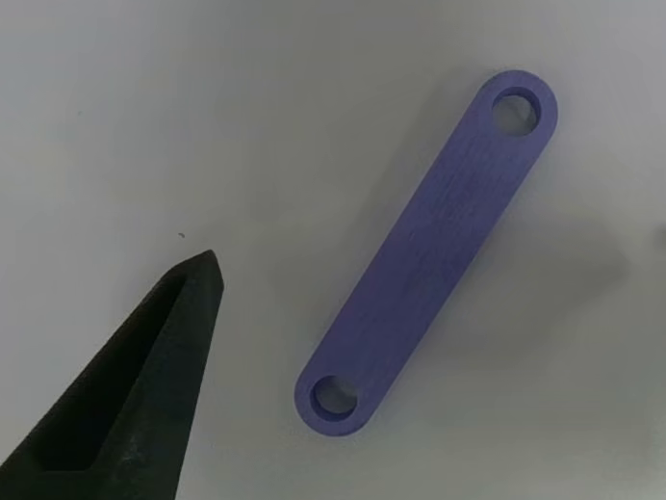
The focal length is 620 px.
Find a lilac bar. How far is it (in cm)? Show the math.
Position in the image: (486, 159)
Edge pixels: (313, 427), (537, 77)
Span in the image = √((537 - 313)² + (427 - 77)²) = 416 px
Actual span ≈ 8.8 cm
Depth = focal length × actual span / span in the image = 620 × 8.8 / 416 = 13.1 cm
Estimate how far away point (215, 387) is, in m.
0.144
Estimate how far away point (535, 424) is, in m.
0.142
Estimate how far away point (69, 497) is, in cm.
7.2
